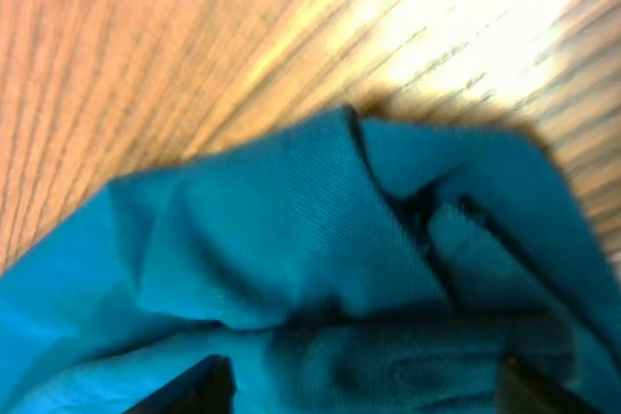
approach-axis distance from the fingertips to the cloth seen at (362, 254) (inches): 0.8
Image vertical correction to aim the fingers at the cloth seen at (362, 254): up
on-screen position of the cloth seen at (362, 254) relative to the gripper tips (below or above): above
